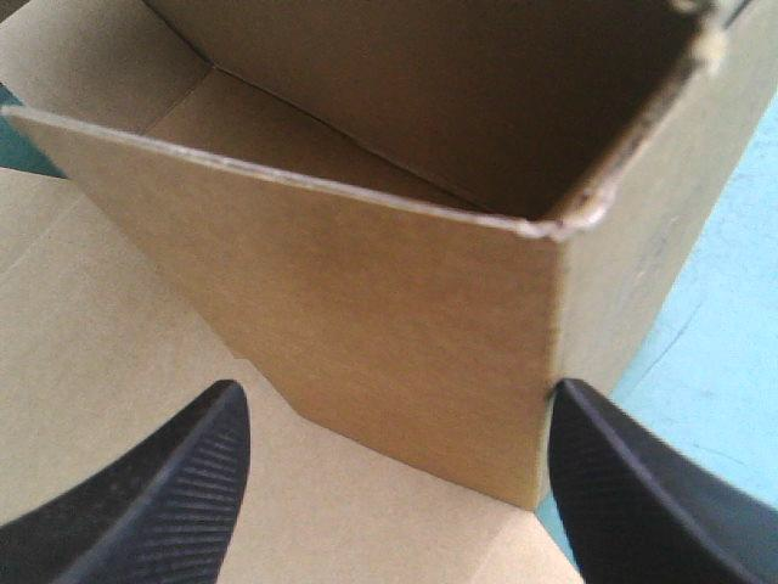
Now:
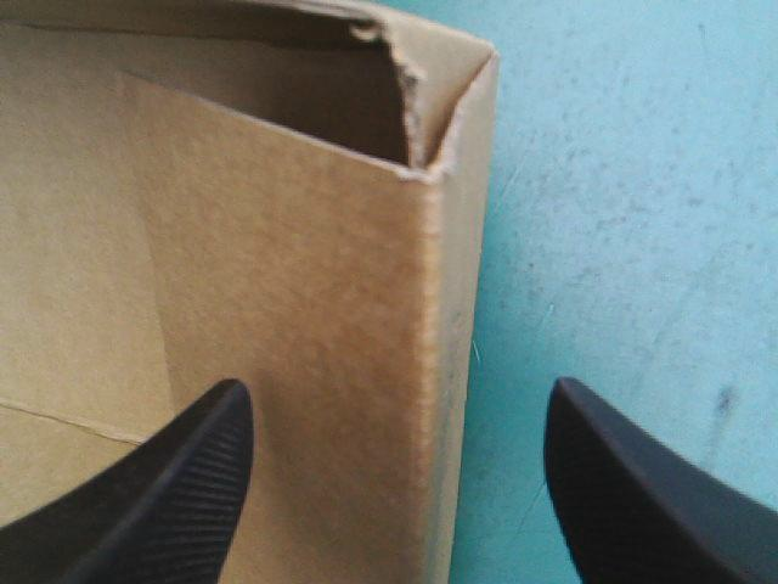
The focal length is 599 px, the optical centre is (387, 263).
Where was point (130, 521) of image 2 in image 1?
on the gripper
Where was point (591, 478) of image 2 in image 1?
on the gripper
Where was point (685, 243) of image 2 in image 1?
out of view
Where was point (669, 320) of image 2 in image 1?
out of view
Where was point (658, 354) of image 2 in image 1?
out of view
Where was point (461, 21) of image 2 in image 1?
out of view
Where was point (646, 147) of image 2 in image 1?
out of view
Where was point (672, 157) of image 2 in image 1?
out of view
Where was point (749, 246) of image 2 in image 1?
out of view
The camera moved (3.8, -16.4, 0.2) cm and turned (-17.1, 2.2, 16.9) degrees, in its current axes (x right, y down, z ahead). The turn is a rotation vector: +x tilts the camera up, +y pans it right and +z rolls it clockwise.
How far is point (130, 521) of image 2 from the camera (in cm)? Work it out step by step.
Match in image 1: it moves with the camera, so can't triangulate
Depth ≈ 7.2 cm
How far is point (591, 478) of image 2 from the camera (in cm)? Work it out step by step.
Match in image 1: it moves with the camera, so can't triangulate
Depth ≈ 9.8 cm
